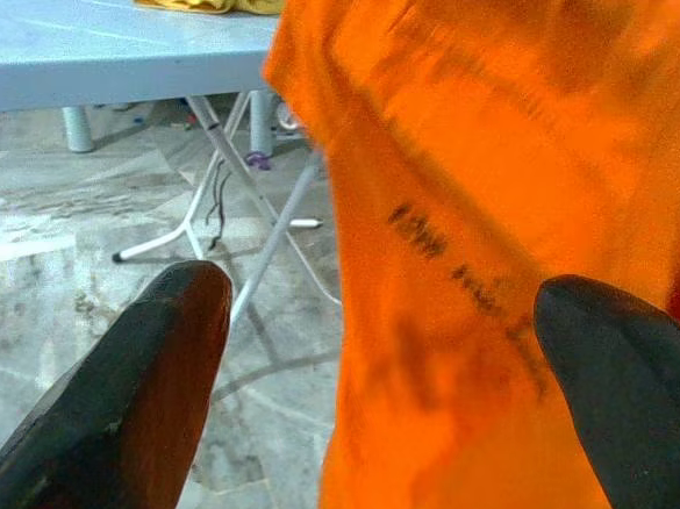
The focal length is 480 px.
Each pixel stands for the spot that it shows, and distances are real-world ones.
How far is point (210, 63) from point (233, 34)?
3.02 inches

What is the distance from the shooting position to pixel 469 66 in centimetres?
17.8

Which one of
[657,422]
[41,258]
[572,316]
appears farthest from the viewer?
[41,258]

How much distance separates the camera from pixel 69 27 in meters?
0.51

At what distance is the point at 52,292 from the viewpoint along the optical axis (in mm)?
1199

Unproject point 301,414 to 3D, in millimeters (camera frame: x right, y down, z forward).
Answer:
(-78, 329, 972)

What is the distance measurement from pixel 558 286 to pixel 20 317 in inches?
51.51

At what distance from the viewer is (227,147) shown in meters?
0.78

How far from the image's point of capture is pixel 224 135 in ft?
2.50

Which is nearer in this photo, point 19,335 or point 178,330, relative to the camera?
point 178,330

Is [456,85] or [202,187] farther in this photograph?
[202,187]

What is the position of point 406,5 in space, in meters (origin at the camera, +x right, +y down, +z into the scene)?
(0.027, -0.100, 0.189)

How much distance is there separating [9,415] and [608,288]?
1.13 meters

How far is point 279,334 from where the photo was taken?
113.8 cm

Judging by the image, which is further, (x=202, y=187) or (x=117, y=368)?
(x=202, y=187)

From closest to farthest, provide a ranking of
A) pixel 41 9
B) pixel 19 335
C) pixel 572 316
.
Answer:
pixel 572 316 < pixel 41 9 < pixel 19 335

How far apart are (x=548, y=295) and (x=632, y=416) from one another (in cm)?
3.2

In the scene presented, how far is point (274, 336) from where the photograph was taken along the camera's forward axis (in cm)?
113.1

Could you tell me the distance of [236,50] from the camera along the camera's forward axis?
1.594ft

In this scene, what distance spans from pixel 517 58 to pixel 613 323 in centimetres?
11.8

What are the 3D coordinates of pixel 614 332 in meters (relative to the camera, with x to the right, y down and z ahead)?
(0.044, 0.012, 0.073)

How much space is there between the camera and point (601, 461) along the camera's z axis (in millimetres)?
75

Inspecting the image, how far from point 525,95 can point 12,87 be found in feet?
1.45
